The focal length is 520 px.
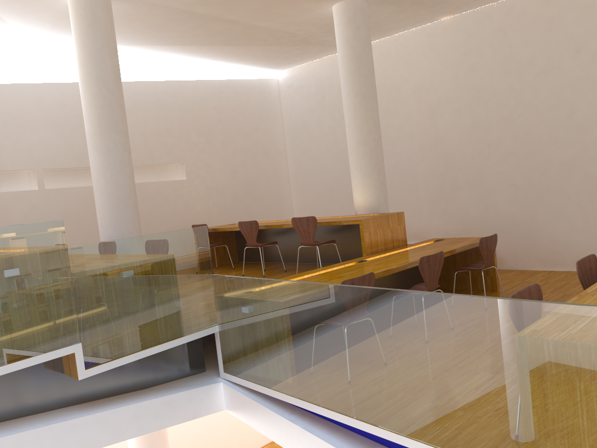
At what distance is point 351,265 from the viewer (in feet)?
15.6

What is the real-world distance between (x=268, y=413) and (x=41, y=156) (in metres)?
4.89

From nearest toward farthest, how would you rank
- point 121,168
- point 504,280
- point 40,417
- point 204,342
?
point 40,417 < point 204,342 < point 121,168 < point 504,280

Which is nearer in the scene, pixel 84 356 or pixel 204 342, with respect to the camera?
pixel 84 356

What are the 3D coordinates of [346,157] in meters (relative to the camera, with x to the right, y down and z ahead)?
(0.80, -1.12, 8.66)

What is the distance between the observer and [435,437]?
99.0 inches

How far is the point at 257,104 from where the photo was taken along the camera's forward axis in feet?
30.2

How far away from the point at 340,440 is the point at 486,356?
1.25m

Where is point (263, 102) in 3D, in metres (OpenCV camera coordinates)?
(-0.62, -2.19, 9.31)

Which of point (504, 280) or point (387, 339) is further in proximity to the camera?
point (504, 280)

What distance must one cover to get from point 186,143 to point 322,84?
8.32ft

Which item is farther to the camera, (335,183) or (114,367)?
(335,183)

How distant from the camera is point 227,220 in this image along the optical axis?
8637 mm

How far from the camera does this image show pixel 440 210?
24.7ft

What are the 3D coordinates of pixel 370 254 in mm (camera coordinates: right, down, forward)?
(753, 314, 5404)

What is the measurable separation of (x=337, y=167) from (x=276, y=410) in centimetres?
582

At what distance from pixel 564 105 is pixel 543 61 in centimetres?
61

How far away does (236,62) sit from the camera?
850cm

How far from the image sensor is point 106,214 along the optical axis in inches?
210

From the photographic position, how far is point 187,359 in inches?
160

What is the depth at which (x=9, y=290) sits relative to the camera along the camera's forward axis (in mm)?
2908

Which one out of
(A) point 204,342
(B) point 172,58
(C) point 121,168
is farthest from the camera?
(B) point 172,58

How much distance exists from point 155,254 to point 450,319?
83.7 inches
